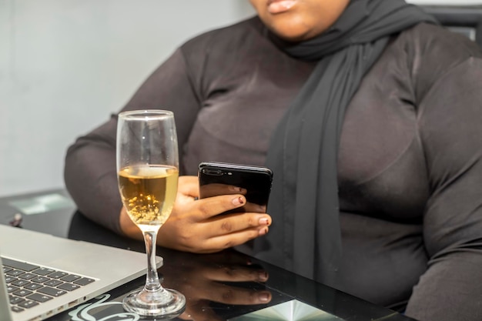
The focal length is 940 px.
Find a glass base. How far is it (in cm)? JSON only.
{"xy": [155, 303], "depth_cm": 90.6}
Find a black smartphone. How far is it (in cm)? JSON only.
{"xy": [235, 178], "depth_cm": 100.7}
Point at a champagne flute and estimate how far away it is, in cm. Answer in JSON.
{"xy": [148, 198], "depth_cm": 90.2}
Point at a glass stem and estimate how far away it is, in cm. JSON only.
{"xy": [151, 262], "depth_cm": 92.6}
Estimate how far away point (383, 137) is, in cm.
121.5
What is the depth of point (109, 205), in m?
1.21
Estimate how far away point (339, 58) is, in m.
1.31
